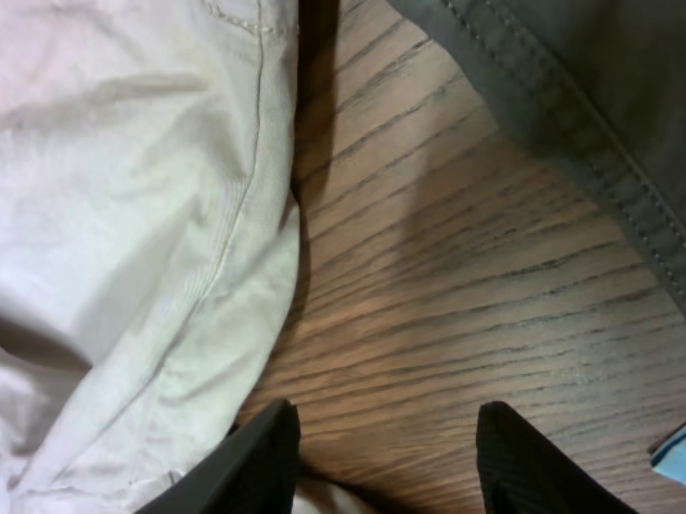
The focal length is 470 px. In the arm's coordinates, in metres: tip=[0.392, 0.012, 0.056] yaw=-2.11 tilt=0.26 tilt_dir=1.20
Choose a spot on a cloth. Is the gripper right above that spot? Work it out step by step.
Cloth: pixel (115, 214)
Going straight down, the gripper lands at: (437, 276)
Error right in the image ≈ -0.120 m
Error up in the image ≈ 0.010 m
Image right, in the arm's axes = (cos(yaw), sin(yaw)) = (cos(-2.11), sin(-2.11)) = (-0.513, -0.858)
Image up, in the arm's axes = (-sin(yaw), cos(yaw)) = (0.858, -0.513)
Move = error right × image right + error up × image up = -0.120 × (-0.513, -0.858) + 0.010 × (0.858, -0.513) = (0.070, 0.098) m
New position = tip + move = (0.392, 0.012) + (0.070, 0.098) = (0.462, 0.110) m
Distance to move = √(0.070² + 0.098²) = 0.120 m
Lined up (within 0.02 m)? 0.120 ≥ 0.02, so no
